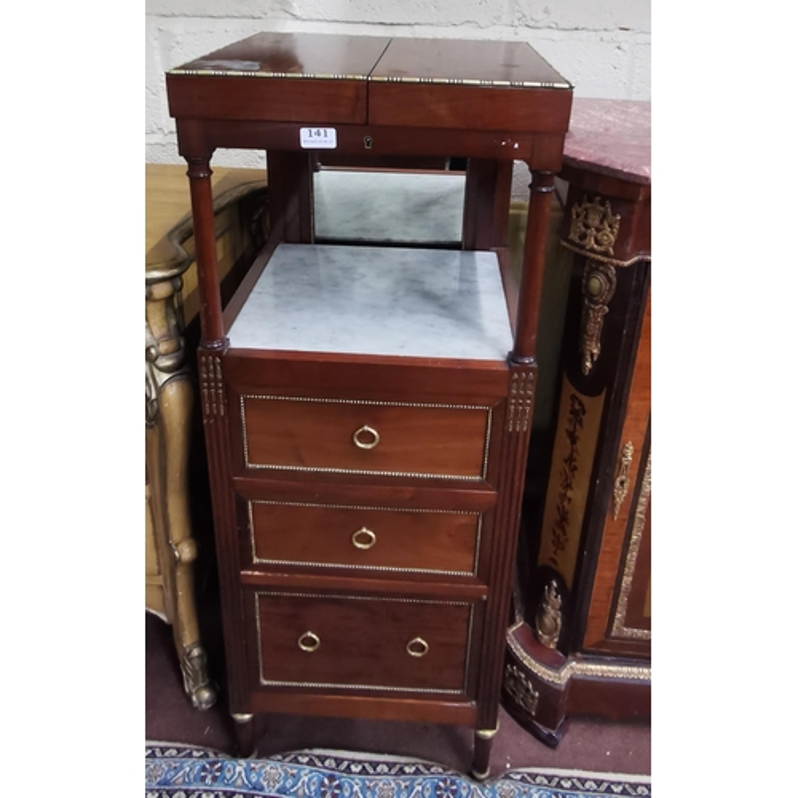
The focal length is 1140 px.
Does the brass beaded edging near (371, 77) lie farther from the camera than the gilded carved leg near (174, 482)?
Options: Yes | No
No
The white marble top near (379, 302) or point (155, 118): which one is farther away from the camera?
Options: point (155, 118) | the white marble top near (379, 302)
point (155, 118)
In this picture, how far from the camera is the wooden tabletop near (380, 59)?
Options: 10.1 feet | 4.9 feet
4.9 feet
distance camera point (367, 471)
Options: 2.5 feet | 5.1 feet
5.1 feet
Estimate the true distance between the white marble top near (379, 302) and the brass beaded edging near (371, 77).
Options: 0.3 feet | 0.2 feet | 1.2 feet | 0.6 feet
1.2 feet
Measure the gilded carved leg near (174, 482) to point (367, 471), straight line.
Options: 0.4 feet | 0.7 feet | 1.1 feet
1.1 feet
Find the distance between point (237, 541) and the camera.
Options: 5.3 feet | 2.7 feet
5.3 feet
